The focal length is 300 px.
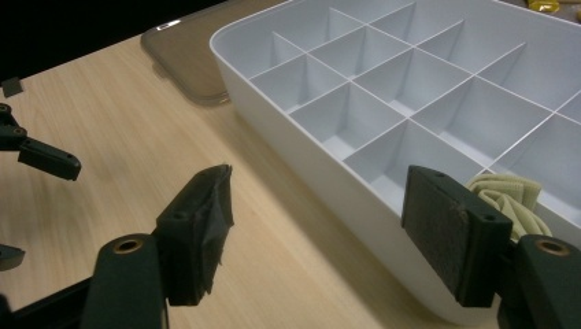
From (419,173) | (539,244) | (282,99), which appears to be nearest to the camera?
(539,244)

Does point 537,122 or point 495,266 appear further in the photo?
point 537,122

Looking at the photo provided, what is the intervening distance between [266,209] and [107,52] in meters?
0.371

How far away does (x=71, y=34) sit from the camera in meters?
0.531

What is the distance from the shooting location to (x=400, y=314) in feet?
0.613

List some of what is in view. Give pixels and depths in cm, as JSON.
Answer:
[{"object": "folded cloth", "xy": [509, 199], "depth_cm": 15.2}]

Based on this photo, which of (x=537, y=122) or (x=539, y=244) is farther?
(x=537, y=122)

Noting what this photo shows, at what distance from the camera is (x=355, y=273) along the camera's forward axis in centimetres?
20.6

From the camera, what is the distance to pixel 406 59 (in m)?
0.278

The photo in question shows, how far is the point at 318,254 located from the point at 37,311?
175 millimetres

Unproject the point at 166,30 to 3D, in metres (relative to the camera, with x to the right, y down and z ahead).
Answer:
(-0.190, -0.205, 0.455)

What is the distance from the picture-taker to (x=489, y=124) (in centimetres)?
24.8

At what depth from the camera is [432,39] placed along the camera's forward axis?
28.4cm

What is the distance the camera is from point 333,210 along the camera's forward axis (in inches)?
9.13

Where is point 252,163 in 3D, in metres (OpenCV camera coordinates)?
(-0.034, -0.001, 0.276)

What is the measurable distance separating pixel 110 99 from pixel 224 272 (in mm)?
273

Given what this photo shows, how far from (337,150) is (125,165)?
8.07 inches

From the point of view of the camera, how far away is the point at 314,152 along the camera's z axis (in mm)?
188
